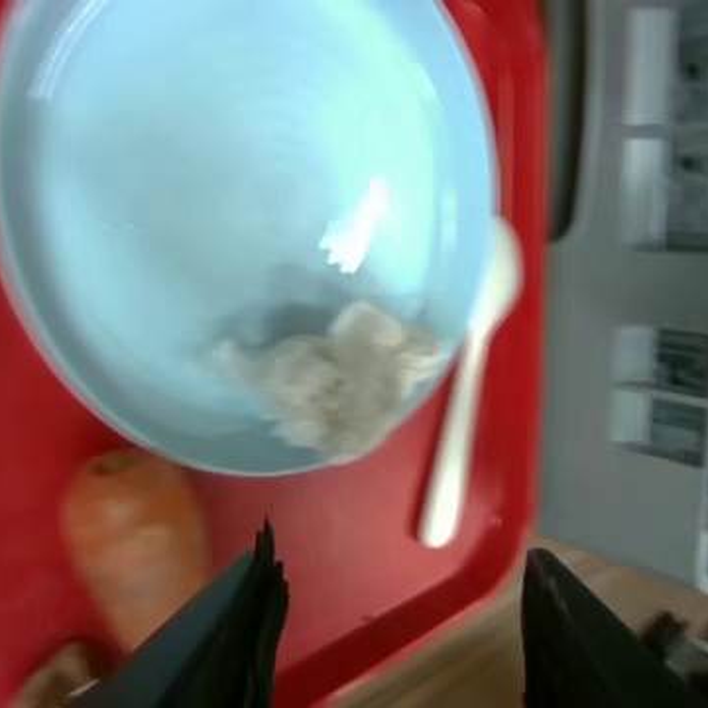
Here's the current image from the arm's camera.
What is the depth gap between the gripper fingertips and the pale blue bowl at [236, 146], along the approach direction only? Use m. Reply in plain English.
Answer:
In the pointing direction, the distance still to close between the jaws and the pale blue bowl at [236, 146] is 0.148 m.
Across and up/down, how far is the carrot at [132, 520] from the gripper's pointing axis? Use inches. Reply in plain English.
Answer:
Aligning the claw with the carrot at [132, 520] in the gripper's own frame takes 2.9 in left and 1.7 in down.
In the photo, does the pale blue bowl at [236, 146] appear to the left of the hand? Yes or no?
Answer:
yes
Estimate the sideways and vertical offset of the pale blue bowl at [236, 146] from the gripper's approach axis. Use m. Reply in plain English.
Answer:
Aligning the claw with the pale blue bowl at [236, 146] in the gripper's own frame takes 0.054 m left and 0.042 m up.
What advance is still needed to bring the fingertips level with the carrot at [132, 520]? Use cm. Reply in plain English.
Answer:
The gripper's remaining advance to be level with the carrot at [132, 520] is 6.5 cm.
